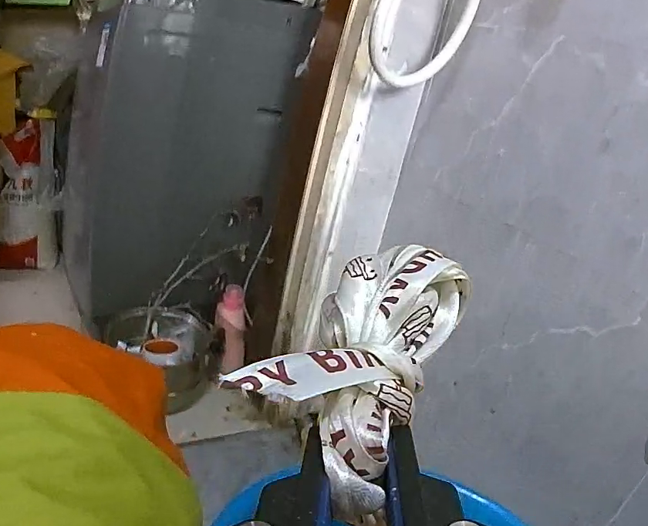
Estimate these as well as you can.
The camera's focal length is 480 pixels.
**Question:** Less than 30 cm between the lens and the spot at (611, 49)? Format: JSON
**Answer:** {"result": false}

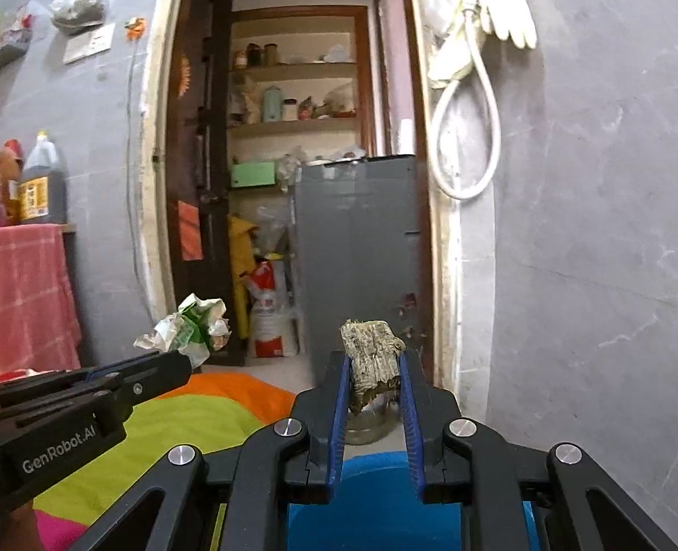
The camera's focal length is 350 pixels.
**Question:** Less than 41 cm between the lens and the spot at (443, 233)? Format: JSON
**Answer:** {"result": false}

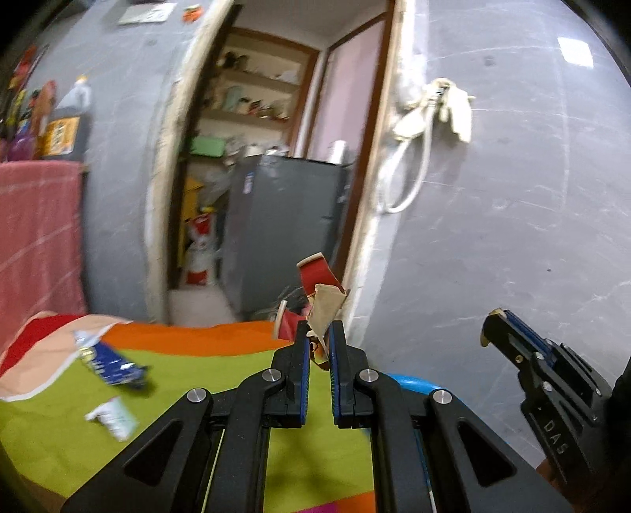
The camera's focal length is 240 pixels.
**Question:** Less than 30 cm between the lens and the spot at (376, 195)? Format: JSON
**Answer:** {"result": false}

